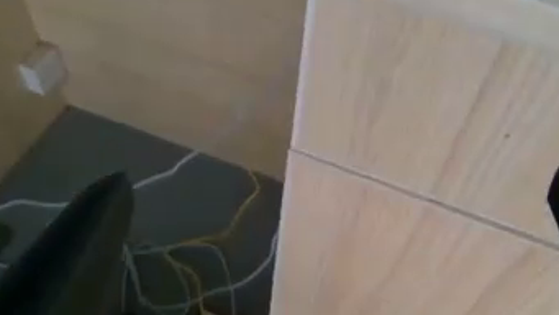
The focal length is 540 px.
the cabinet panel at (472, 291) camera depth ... 43 cm
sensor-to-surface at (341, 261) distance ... 47 cm
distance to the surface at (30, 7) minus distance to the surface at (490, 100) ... 84 cm
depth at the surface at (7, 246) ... 118 cm
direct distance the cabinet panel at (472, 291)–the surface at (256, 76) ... 65 cm
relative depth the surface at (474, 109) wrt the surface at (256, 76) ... -72 cm
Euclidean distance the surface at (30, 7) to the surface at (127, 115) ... 30 cm
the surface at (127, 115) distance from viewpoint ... 128 cm
